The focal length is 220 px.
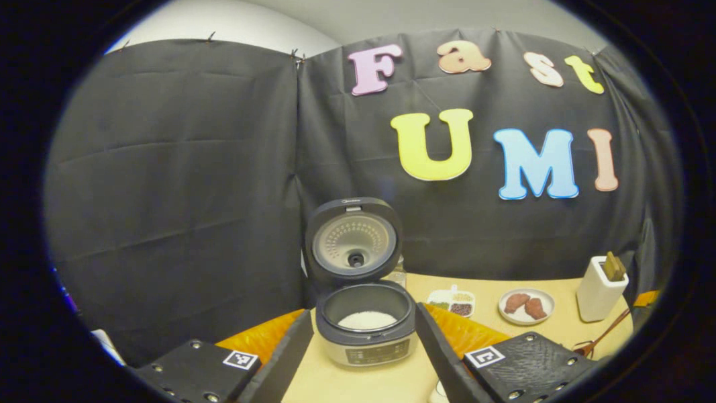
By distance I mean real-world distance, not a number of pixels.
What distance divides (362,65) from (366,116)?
1.124ft

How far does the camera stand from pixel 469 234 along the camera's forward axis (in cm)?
79.3

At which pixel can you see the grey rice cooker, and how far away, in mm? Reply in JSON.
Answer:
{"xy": [368, 346], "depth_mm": 325}

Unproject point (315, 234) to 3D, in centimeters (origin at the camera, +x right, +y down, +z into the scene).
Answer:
(-9.9, 8.5, 48.7)

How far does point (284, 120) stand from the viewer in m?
1.03

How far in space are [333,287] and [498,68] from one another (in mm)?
1175

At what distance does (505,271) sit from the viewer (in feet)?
2.37

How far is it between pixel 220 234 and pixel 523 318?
1.18m

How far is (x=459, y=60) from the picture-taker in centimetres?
69.3

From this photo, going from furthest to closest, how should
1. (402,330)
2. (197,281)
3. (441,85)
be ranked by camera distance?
(441,85), (197,281), (402,330)

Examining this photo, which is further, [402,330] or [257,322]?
[257,322]

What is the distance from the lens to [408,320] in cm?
38.1

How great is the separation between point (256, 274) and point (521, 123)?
1.38 meters

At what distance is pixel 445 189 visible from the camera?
820 millimetres

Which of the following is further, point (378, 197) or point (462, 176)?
point (378, 197)

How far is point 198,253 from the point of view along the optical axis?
2.211 ft

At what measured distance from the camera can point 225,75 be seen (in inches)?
28.77

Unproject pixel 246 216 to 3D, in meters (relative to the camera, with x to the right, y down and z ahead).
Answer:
(-0.500, 0.073, 0.869)
